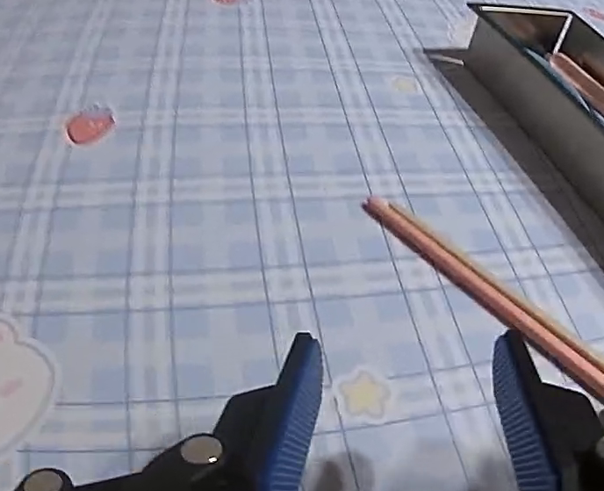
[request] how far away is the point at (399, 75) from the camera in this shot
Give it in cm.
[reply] 30.5
